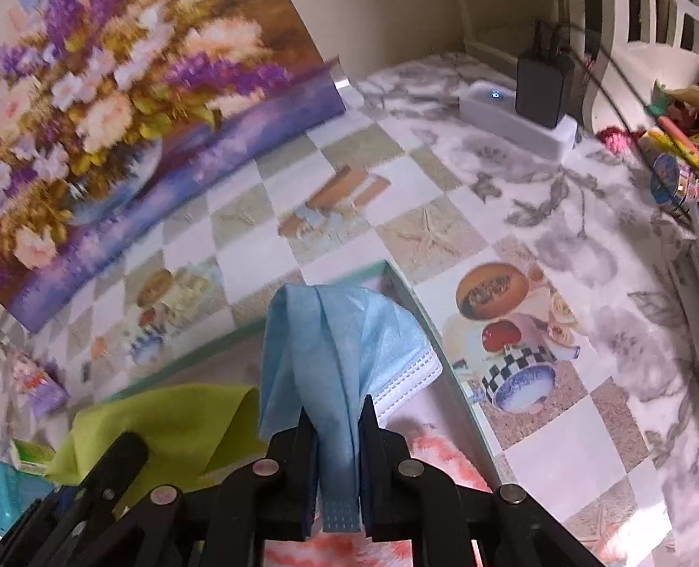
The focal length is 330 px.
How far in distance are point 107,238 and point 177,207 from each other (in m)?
0.11

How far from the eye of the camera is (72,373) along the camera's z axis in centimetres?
28.6

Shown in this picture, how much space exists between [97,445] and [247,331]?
13.7 cm

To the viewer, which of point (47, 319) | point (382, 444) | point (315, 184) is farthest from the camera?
point (47, 319)

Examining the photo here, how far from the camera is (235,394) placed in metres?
0.15

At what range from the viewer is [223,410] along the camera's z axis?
14.7cm

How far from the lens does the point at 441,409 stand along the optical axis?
178 mm

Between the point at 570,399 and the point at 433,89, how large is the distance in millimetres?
353

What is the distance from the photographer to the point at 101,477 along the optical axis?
0.298 ft

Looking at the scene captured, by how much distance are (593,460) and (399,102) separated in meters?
0.38

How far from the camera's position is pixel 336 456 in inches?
3.55

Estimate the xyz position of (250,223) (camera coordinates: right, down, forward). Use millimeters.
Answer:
(-92, -58, 299)

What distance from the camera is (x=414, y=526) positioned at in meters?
0.06

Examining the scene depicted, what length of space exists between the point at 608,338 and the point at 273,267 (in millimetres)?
258

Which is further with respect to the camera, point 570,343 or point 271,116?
point 271,116

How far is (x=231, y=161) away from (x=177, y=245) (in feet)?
0.37

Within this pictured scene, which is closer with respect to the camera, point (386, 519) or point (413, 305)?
point (386, 519)

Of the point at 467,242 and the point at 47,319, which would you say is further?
the point at 47,319

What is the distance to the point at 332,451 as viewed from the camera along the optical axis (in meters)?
0.09

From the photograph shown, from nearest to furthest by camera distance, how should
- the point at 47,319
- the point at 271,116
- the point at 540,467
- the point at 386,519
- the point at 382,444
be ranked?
the point at 386,519
the point at 382,444
the point at 540,467
the point at 271,116
the point at 47,319

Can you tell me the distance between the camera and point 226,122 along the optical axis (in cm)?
31.9

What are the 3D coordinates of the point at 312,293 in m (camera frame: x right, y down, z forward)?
(-0.014, 0.004, 0.124)

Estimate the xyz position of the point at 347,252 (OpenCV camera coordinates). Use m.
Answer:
(-0.002, -0.024, 0.255)
